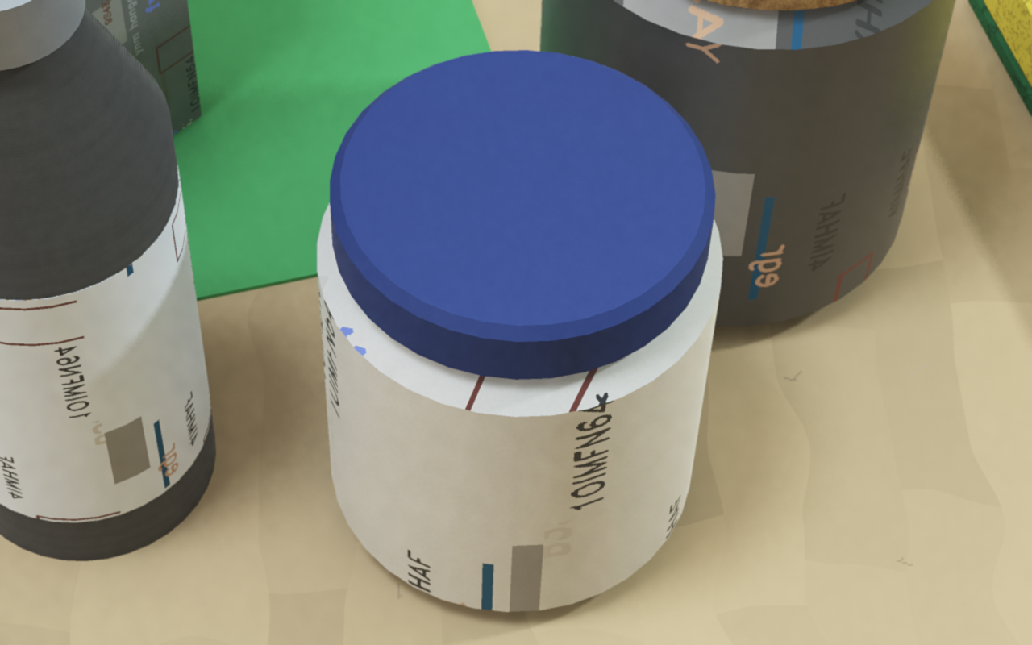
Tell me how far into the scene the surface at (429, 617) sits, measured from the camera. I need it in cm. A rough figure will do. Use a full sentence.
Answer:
The distance from the camera to the surface at (429, 617) is 46 centimetres.
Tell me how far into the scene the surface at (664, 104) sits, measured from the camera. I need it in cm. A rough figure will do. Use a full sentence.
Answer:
The distance from the camera to the surface at (664, 104) is 42 centimetres.
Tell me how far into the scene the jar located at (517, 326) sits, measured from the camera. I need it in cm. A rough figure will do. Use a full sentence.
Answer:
The distance from the camera to the jar located at (517, 326) is 39 centimetres.
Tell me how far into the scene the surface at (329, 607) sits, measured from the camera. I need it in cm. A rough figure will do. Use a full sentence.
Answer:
The distance from the camera to the surface at (329, 607) is 46 centimetres.
